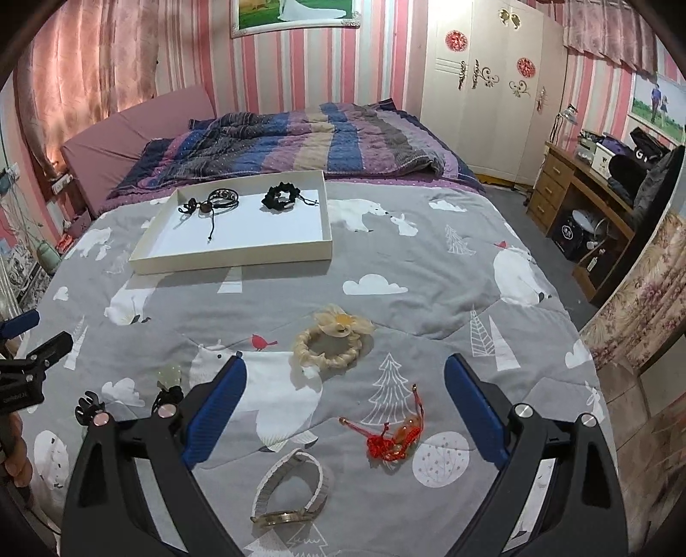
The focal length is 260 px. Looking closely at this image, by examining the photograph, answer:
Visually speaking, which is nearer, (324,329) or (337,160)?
(324,329)

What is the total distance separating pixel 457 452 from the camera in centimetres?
19.7

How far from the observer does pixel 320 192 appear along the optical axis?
0.49m

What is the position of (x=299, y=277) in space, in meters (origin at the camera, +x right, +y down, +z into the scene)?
(-0.059, -0.005, 0.348)

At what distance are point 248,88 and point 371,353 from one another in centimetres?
312.4

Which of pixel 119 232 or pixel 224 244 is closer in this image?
pixel 224 244

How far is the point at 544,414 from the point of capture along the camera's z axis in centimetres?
20.9

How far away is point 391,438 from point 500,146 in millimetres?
2885

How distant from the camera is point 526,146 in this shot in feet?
6.66

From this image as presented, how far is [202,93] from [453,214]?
3111mm

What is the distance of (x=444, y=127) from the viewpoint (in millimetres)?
2037

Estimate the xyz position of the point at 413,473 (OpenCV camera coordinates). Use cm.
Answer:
(6.3, 17.3, 18.6)

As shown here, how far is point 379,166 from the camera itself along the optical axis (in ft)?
3.70

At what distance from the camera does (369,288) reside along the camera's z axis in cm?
33.8

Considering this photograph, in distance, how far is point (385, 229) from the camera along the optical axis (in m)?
0.42

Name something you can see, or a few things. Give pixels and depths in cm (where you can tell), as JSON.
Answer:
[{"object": "cream braided hair tie", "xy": [332, 342]}, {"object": "white-strapped watch", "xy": [291, 492], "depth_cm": 17.3}, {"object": "red knotted cord ornament", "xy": [396, 436]}]

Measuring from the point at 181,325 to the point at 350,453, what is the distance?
24.8cm

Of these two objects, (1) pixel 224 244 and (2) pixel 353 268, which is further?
(1) pixel 224 244
